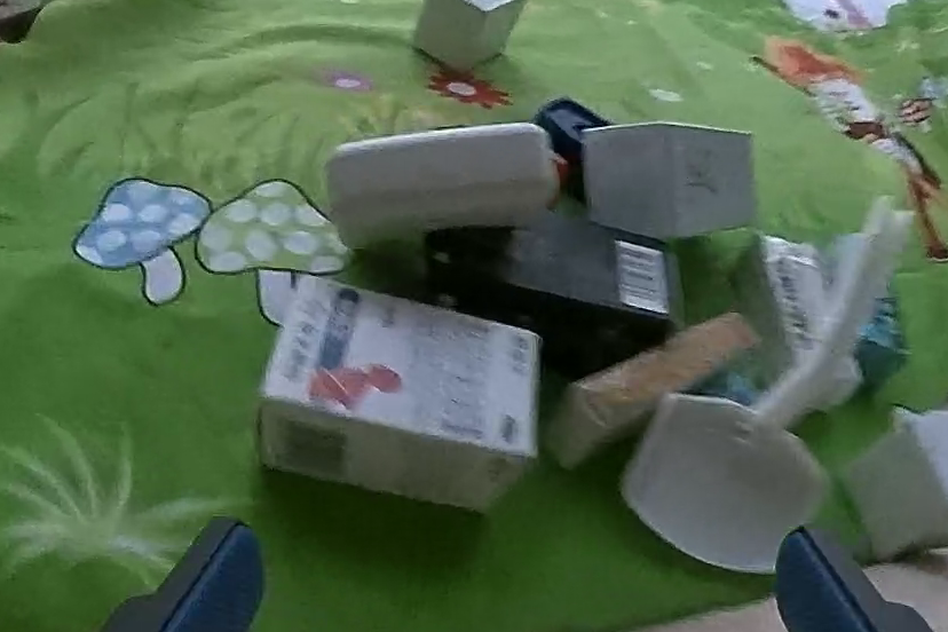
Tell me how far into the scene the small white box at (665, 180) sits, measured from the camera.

I'd estimate 9.3 inches.

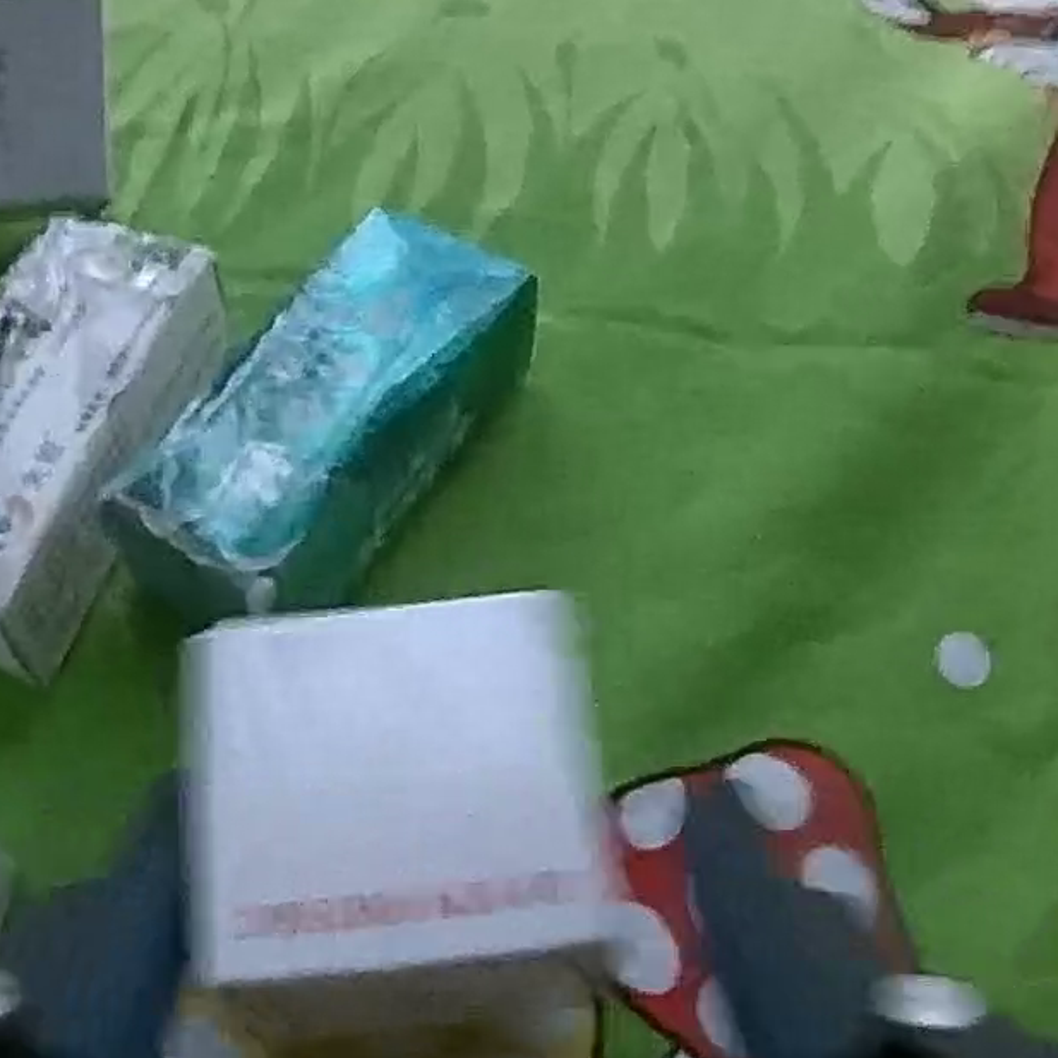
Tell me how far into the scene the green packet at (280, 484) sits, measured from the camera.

I'd estimate 5.5 inches.

